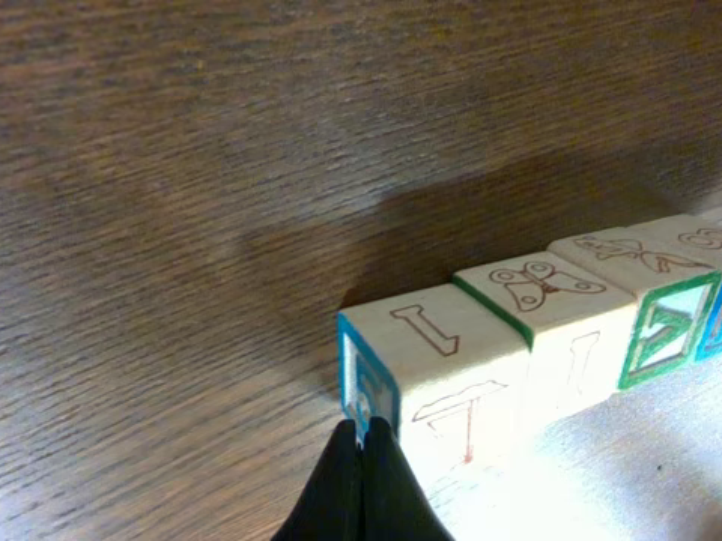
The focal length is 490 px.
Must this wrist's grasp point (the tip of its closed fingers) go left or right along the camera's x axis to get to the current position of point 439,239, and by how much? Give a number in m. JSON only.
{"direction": "right", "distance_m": 0.019}

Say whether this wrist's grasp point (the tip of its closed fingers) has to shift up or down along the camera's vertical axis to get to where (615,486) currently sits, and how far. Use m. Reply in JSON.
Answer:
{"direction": "down", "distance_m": 0.064}

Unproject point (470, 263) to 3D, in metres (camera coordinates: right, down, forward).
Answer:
(0.028, -0.002, 0.124)

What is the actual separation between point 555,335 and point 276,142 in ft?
0.22

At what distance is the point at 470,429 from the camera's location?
0.323 ft

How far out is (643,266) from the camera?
0.12 m

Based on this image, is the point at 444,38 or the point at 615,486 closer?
the point at 444,38

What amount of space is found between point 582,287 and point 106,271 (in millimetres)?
100

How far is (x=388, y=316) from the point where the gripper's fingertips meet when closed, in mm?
28

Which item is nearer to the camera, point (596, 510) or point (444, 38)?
point (444, 38)

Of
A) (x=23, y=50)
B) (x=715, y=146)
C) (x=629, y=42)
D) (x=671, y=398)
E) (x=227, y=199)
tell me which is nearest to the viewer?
(x=23, y=50)

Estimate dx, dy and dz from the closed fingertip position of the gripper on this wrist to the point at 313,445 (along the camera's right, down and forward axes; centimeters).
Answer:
(-1.2, 1.2, 3.2)

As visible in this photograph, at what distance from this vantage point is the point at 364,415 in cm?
10.8

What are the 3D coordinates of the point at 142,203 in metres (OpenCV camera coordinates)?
(-0.038, -0.012, 0.085)

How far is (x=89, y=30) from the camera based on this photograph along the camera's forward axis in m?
0.07

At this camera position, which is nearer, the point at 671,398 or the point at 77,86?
the point at 77,86

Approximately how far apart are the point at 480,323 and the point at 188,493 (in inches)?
3.14

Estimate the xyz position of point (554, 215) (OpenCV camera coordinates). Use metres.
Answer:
(0.052, -0.015, 0.129)

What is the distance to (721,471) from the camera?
10.71 inches

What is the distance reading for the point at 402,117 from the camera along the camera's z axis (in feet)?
0.33

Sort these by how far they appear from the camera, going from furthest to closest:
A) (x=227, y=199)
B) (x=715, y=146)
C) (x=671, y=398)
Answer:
(x=671, y=398) → (x=715, y=146) → (x=227, y=199)

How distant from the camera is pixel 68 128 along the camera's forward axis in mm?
76

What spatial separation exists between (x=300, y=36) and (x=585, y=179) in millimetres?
84

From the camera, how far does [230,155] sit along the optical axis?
8.8 cm

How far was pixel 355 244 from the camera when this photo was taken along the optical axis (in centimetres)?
10.7

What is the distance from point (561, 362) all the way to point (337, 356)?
0.05 meters

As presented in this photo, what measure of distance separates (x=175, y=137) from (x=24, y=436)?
0.07 meters
